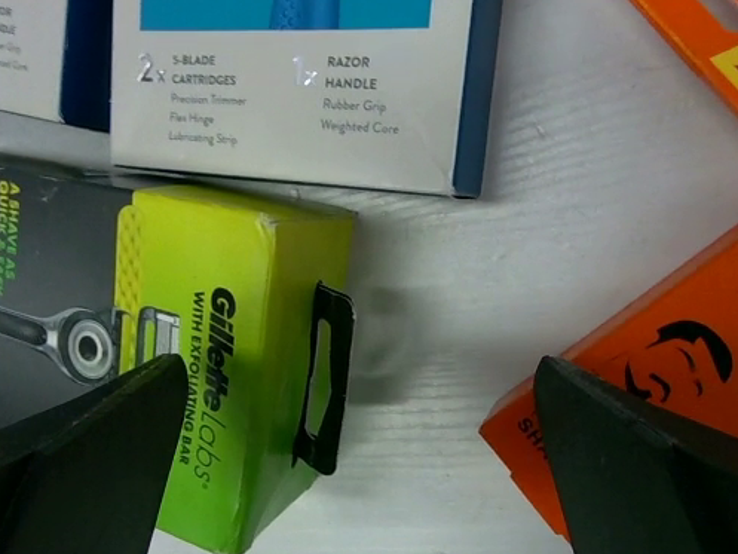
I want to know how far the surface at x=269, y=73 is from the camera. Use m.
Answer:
The surface at x=269, y=73 sits about 0.161 meters away.
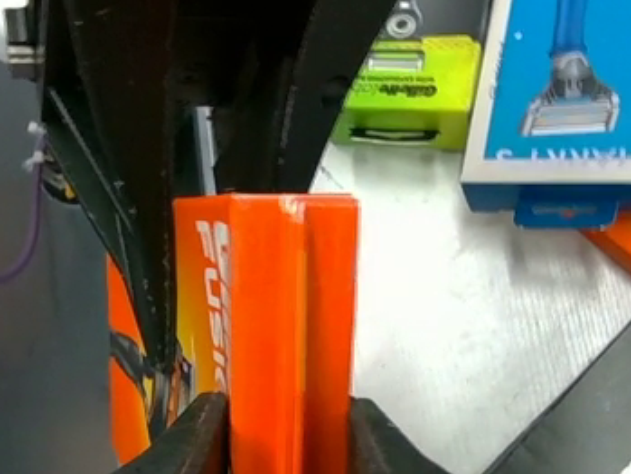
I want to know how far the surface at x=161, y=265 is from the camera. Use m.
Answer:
The surface at x=161, y=265 sits about 0.177 meters away.
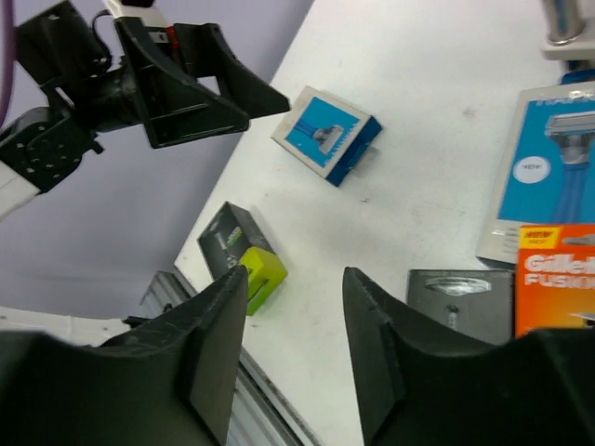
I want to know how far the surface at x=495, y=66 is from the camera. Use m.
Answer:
The surface at x=495, y=66 sits about 0.451 meters away.
